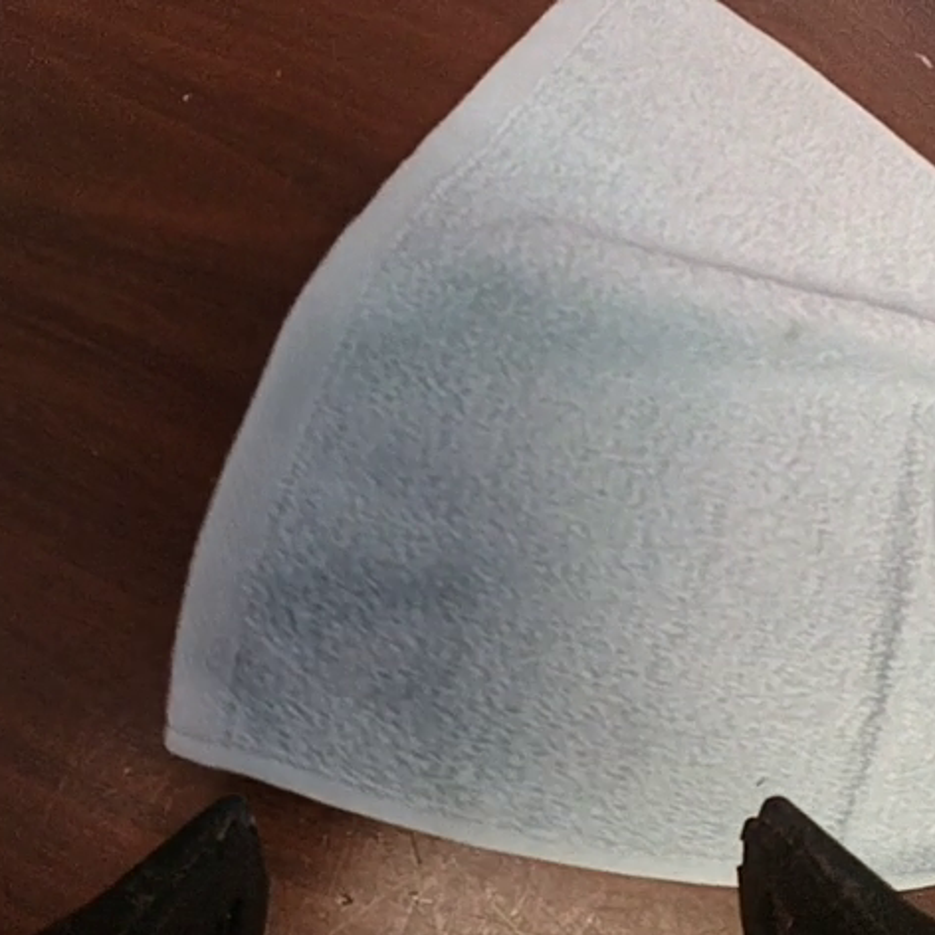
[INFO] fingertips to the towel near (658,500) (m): 0.09
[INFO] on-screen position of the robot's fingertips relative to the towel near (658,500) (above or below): below
